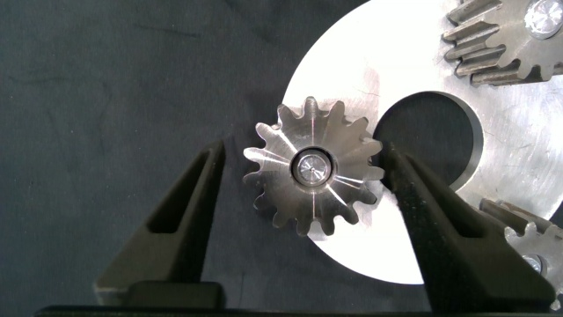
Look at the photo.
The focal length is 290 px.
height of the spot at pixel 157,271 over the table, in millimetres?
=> 78 millimeters.
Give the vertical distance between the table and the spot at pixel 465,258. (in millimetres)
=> 70 millimeters.
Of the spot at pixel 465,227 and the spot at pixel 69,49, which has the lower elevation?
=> The spot at pixel 69,49.
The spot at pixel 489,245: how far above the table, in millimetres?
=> 66 millimeters.
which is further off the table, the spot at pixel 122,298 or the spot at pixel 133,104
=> The spot at pixel 122,298.
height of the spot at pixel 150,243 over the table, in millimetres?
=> 70 millimeters.
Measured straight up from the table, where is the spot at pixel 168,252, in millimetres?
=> 73 millimeters.
